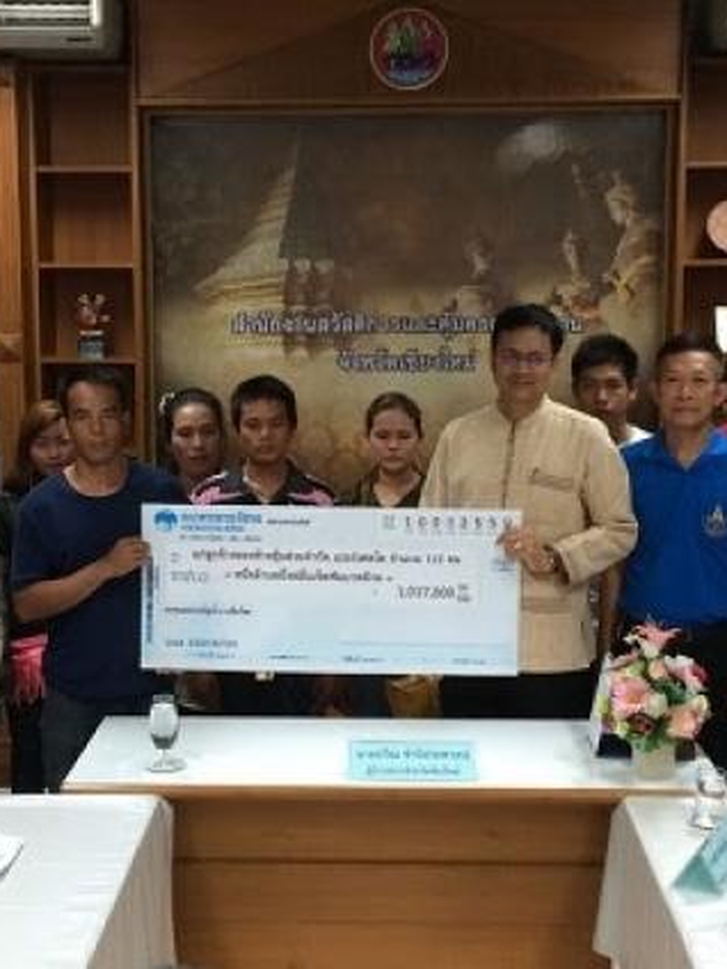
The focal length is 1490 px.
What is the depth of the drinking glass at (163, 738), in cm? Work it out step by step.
Edges: (161, 694), (167, 773)
Actual span ≈ 16.6 cm
Apparent span = sqrt((167 - 161)^2 + (773 - 694)^2) = 79 px
Depth = focal length * actual span / apparent span = 1490 * 16.6 / 79 = 313.1 cm
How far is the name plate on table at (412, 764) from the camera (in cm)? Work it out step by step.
Edges: (345, 760), (476, 762)
Actual span ≈ 28.1 cm
Apparent span = sqrt((476 - 345)^2 + (762 - 760)^2) = 131 px
Depth = focal length * actual span / apparent span = 1490 * 28.1 / 131 = 319.6 cm
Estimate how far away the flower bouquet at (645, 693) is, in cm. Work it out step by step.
Edges: (655, 623), (656, 765)
Actual span ≈ 28.6 cm
Apparent span = sqrt((656 - 655)^2 + (765 - 623)^2) = 142 px
Depth = focal length * actual span / apparent span = 1490 * 28.6 / 142 = 300.1 cm
